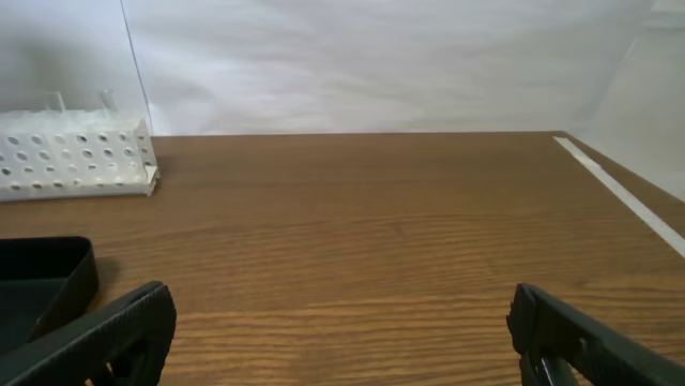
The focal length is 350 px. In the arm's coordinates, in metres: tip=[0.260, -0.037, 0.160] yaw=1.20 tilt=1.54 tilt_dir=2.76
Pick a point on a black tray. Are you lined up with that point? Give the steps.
Black tray: at (48, 273)
Spot straight below the gripper: below the picture
Gap right in the picture ~ -0.261 m
Gap up in the picture ~ 0.164 m
Picture right, in the arm's axes = (cos(yaw), sin(yaw)) = (cos(1.20), sin(1.20)) = (0.362, 0.932)
Picture up, in the arm's axes = (-sin(yaw), cos(yaw)) = (-0.932, 0.362)
Move = gap right * picture right + gap up * picture up = -0.261 * (0.362, 0.932) + 0.164 * (-0.932, 0.362) = (-0.247, -0.184) m
Goal = tip + move = (0.260, -0.037) + (-0.247, -0.184) = (0.013, -0.221) m
Length of the move = sqrt((-0.247)**2 + (-0.184)**2) = 0.308 m
Lined up (within 0.02 m)? 0.308 >= 0.02, so no
